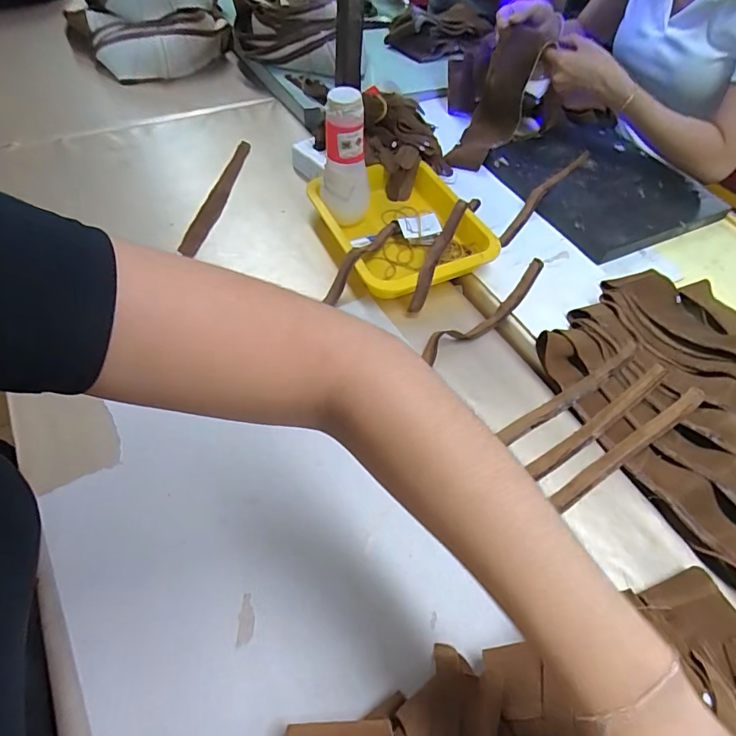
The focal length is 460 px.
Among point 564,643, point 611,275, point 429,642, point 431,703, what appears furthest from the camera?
point 611,275

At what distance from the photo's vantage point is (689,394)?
0.512 metres

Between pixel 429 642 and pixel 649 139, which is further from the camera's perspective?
pixel 649 139

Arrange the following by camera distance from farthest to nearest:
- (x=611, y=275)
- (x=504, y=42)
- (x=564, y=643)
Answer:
(x=504, y=42)
(x=611, y=275)
(x=564, y=643)

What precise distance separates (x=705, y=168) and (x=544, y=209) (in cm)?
27.9

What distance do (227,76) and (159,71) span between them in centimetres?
13.5

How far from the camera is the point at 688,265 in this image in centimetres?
67.5

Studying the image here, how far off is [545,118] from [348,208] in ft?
1.582

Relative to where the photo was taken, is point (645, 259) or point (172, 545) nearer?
point (172, 545)

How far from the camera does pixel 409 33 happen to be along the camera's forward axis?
37.61 inches

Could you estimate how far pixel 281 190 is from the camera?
69.9cm

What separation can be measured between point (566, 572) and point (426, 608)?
0.200 m

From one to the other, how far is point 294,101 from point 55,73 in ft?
1.711

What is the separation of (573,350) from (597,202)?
0.323 m

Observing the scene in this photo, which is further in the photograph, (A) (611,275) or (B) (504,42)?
(B) (504,42)

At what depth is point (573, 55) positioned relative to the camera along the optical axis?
26.61 inches

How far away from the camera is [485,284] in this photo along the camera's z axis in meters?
0.623

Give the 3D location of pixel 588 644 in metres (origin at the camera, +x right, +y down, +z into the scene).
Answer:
(0.102, 0.128, 0.211)

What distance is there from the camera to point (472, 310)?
23.51 inches

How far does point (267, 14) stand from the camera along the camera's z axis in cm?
83.4

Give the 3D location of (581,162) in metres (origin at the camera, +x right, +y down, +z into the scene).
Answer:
(0.362, -0.348, 0.775)

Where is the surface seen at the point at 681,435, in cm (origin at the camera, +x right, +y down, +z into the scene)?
(33.6, 7.2, 48.9)

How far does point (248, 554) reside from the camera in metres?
0.398
